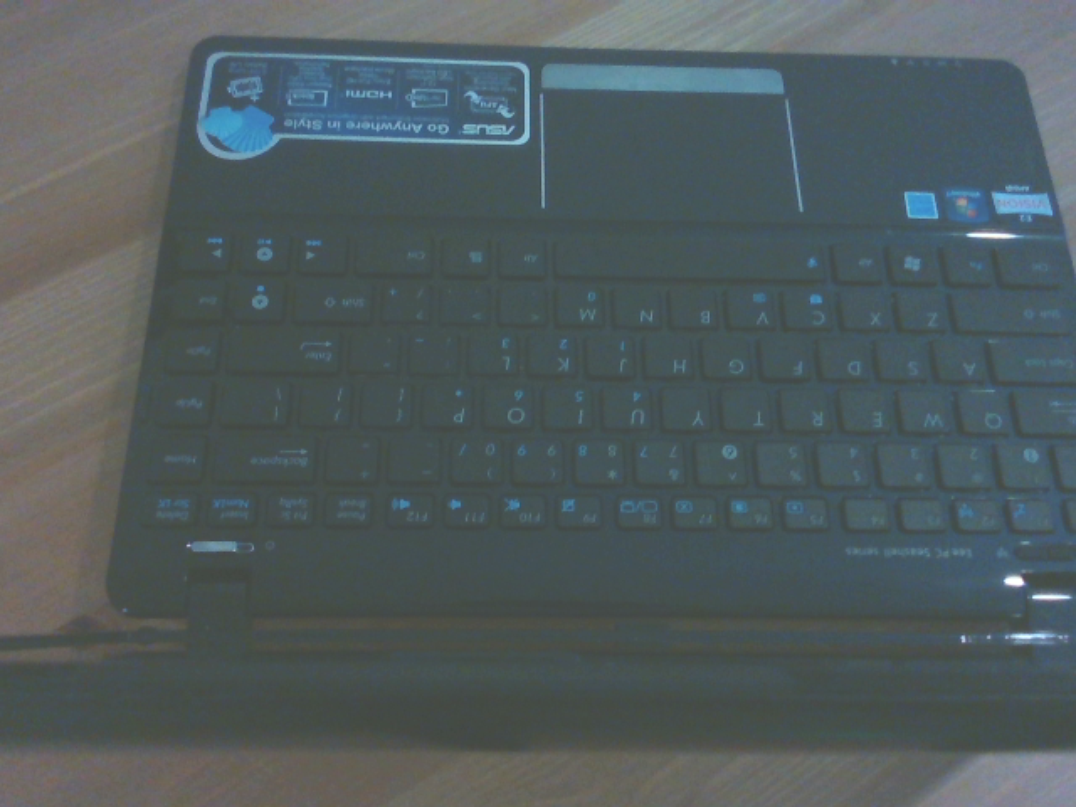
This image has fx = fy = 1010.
- In the camera image, which way should you move to go from the touchpad at pixel column 668, row 153 toward the blue-and-white sticker at pixel column 362, row 103, left or right?
- left
- On the horizontal interval spanning the centers of the touchpad at pixel column 668, row 153 and the blue-and-white sticker at pixel column 362, row 103, which end, right or left, is the blue-and-white sticker at pixel column 362, row 103 at?
- left
